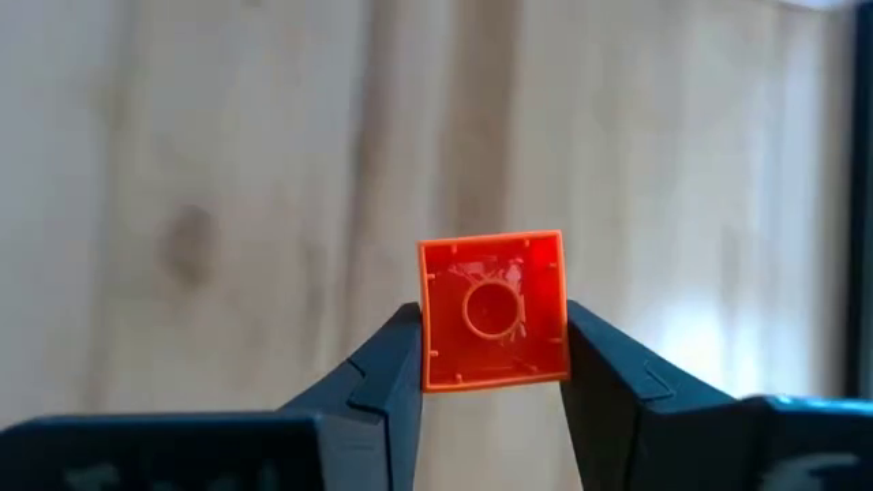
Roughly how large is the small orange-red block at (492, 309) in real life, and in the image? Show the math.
True span ≈ 3.1 cm
Opposite edges: (488, 237), (497, 386)
Span in pixels = √((497 − 488)² + (386 − 237)²) = 149 px
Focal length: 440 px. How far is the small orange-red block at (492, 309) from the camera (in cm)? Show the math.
Distance = focal length × true span / span in pixels = 440 × 3.1 / 149 = 9.2 cm
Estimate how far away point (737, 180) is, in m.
0.30
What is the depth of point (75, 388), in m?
0.17
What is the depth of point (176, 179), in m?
0.18
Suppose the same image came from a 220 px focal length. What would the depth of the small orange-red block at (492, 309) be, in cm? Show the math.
Distance = focal length × true span / span in pixels = 220 × 3.1 / 149 = 4.6 cm
